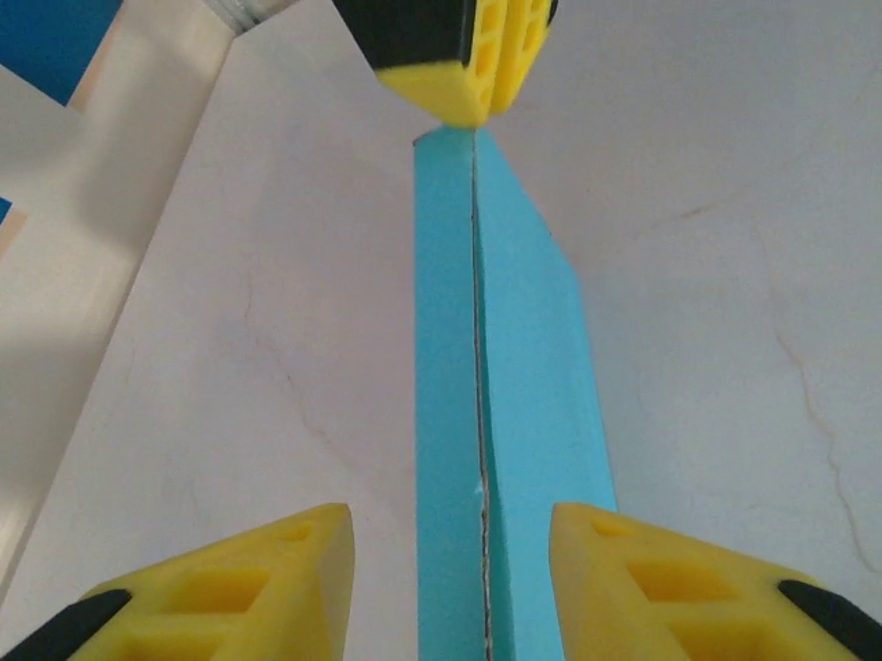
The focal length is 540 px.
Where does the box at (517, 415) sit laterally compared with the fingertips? Close to 21 mm right.
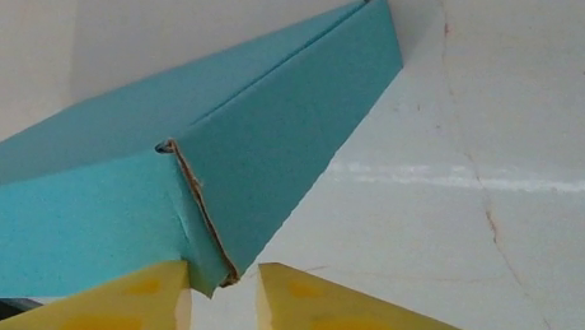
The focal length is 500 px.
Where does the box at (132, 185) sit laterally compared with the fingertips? Close to 17 mm left.
